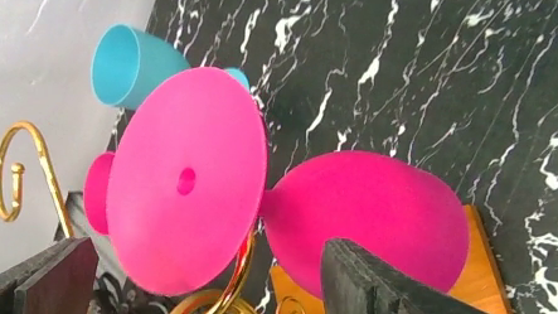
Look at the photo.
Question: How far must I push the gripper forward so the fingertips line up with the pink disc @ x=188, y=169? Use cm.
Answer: roughly 2.8 cm

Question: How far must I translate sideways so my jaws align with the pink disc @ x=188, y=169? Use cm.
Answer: 0.5 cm to the left

